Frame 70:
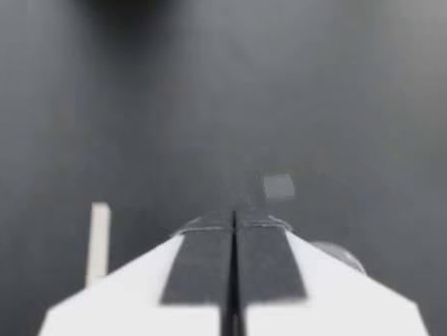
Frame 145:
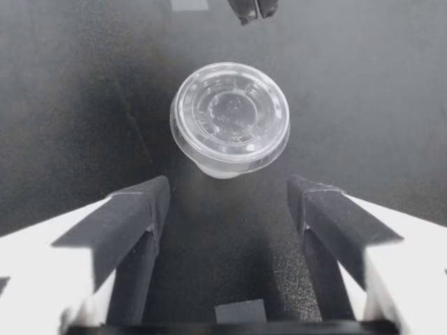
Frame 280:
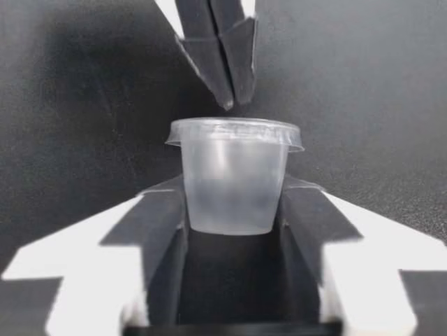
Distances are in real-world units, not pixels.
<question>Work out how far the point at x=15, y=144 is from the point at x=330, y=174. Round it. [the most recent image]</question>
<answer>Roughly 11 cm in a straight line.</answer>
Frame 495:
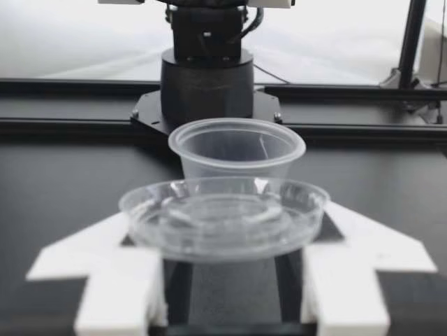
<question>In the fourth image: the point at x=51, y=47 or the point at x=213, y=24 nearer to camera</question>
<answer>It looks like the point at x=213, y=24 is nearer.</answer>
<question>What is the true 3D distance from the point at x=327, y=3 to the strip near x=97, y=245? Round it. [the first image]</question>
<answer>~30 cm</answer>
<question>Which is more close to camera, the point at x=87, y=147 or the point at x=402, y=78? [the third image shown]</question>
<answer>That's the point at x=87, y=147.</answer>
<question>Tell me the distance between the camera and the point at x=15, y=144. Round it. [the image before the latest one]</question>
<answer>15 cm, roughly.</answer>
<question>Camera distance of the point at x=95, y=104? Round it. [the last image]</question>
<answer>68 cm, roughly.</answer>
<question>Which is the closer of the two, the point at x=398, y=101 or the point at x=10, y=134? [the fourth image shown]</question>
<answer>The closer one is the point at x=10, y=134.</answer>
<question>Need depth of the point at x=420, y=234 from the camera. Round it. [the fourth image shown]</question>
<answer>40 cm.</answer>
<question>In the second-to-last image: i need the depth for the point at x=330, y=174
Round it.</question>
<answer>It's 16 cm away.</answer>
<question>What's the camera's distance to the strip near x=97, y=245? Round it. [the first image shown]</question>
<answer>That's 35 cm.</answer>
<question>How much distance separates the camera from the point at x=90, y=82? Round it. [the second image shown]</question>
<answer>I'd say 20 cm.</answer>
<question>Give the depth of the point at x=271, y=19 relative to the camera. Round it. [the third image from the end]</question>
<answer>Roughly 23 cm from the viewpoint.</answer>
